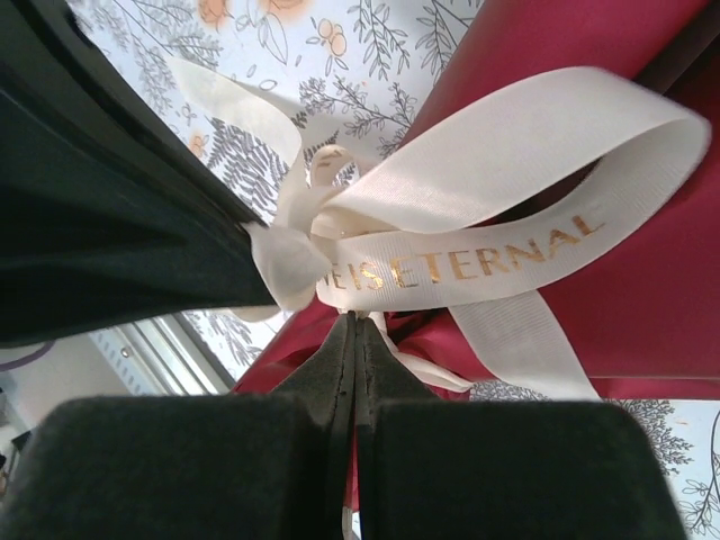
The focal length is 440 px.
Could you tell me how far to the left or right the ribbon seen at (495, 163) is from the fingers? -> 3.2 centimeters right
